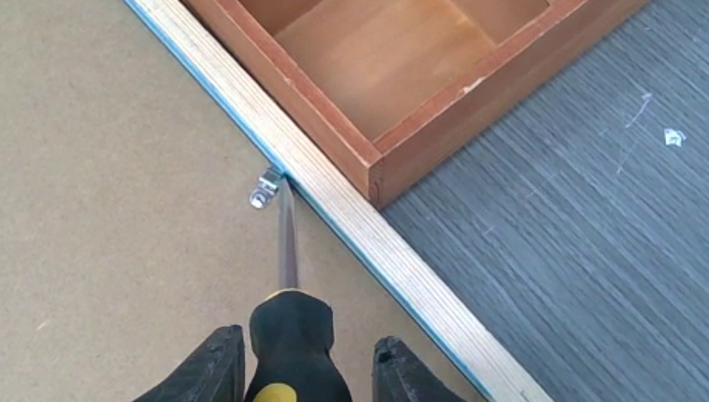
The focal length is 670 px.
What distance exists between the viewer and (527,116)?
0.274 m

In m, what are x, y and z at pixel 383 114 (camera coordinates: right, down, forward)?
(0.011, -0.034, 0.272)

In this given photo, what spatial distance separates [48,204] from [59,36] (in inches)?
2.96

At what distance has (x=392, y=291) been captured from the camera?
0.239m

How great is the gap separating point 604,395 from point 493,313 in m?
0.048

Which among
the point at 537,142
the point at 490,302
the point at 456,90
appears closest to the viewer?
the point at 456,90

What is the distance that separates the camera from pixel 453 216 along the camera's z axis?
0.848ft

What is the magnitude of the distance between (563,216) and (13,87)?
0.742 ft

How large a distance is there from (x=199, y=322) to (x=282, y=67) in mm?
95

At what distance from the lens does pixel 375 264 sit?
0.775 feet

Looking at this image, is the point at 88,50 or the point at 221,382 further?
the point at 88,50

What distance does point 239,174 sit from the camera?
258 mm

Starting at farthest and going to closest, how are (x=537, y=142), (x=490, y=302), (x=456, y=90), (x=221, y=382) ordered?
(x=537, y=142) → (x=490, y=302) → (x=456, y=90) → (x=221, y=382)

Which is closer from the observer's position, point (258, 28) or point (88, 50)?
point (258, 28)

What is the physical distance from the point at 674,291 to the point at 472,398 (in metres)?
0.086

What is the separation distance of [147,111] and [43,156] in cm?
4.4

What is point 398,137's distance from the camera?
0.218 meters

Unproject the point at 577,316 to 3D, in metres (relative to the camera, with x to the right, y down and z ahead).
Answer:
(0.081, 0.043, 0.245)

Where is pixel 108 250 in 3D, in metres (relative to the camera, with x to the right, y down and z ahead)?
(-0.093, 0.019, 0.247)

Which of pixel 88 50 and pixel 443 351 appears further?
pixel 88 50

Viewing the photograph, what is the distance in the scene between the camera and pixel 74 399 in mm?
227

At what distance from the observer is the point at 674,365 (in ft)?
0.783

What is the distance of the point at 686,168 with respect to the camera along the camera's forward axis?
0.266 metres
